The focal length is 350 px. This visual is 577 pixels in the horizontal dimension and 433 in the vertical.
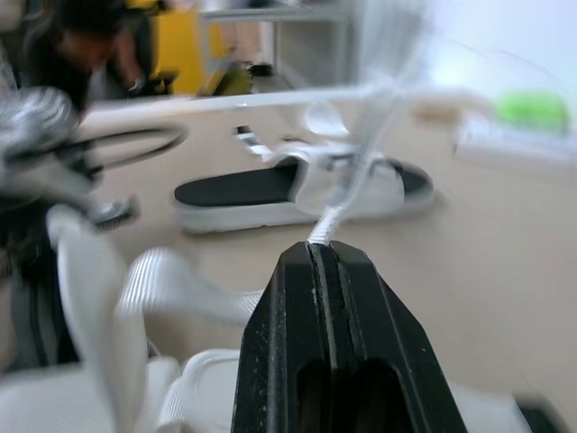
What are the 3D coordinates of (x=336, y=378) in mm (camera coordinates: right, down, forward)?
(7, 26, 55)

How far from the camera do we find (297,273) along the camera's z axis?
0.236 ft

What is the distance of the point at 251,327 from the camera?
6.4 cm

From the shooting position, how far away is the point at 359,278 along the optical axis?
0.232ft

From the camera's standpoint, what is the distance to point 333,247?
83 millimetres

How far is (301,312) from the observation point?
6.2 centimetres

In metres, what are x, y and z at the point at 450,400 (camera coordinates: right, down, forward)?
(0.025, 0.029, 0.055)

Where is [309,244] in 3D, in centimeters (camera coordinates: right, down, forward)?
(0.5, 0.7, 8.5)

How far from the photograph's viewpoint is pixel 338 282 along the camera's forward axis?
0.069 m

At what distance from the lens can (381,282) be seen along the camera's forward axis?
0.238 feet

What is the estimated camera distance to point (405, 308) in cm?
6.8

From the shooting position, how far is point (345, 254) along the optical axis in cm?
7.9
